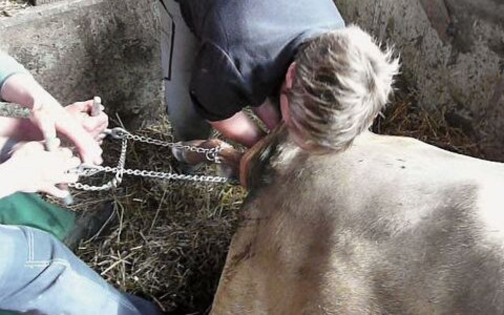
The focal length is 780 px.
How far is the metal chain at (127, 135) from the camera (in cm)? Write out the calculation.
Edges: (103, 132), (218, 155)
True size ≈ 26.2 cm
Size in pixels = √((218 - 103)² + (155 - 132)²) = 117 px
Distance = focal length · true size / size in pixels = 780 · 26.2 / 117 = 174.7 cm
